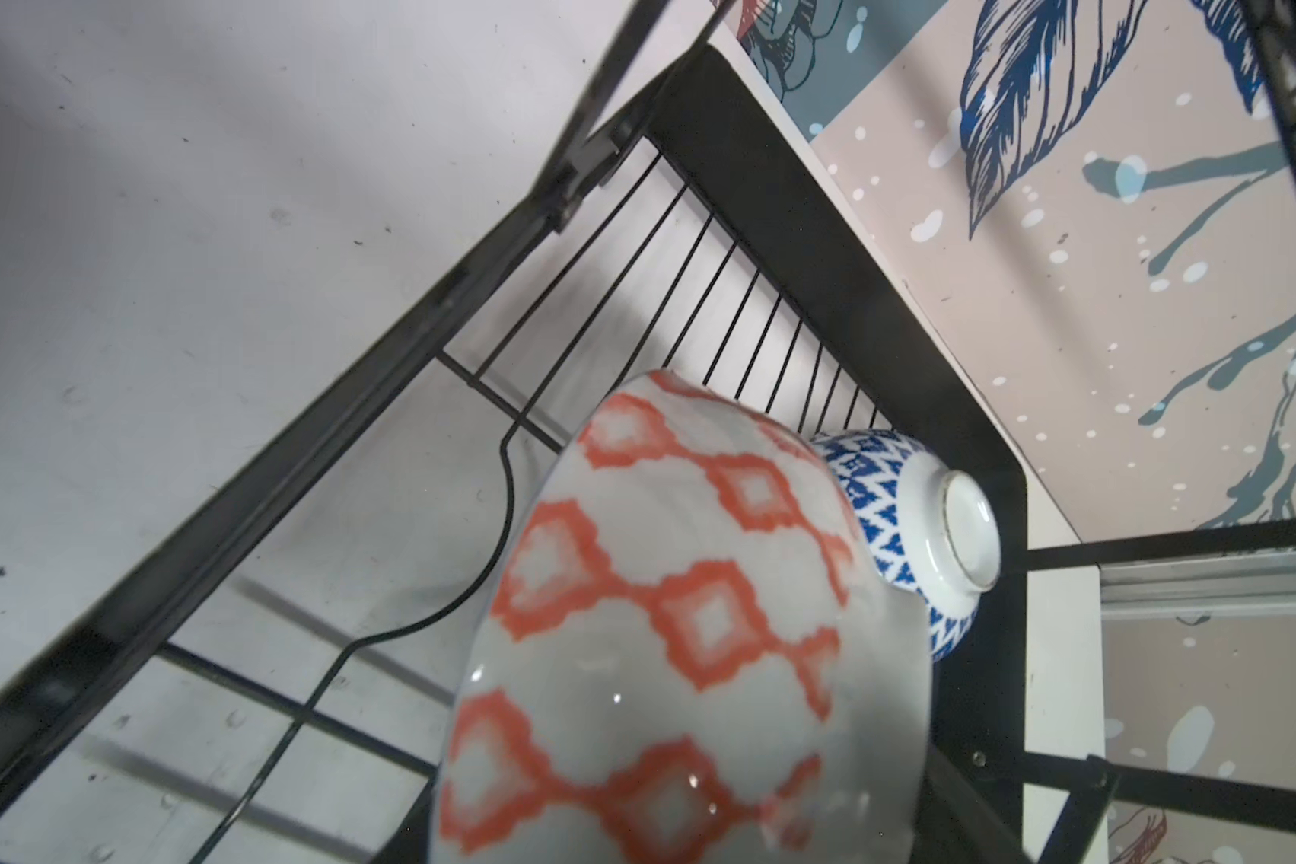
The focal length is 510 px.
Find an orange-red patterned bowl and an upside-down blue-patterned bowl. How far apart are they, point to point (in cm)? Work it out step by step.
Orange-red patterned bowl: at (671, 671), depth ≈ 6.2 cm
Upside-down blue-patterned bowl: at (907, 521), depth ≈ 21.1 cm
Offset across the image ≈ 8.9 cm
Depth offset = 21.1 - 6.2 = 14.9 cm
Distance = sqrt(offset across the image^2 + depth offset^2) = sqrt(8.9^2 + 14.9^2) = 17.4 cm
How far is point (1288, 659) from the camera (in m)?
0.465
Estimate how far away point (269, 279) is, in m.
0.155
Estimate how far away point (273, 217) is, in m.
0.160
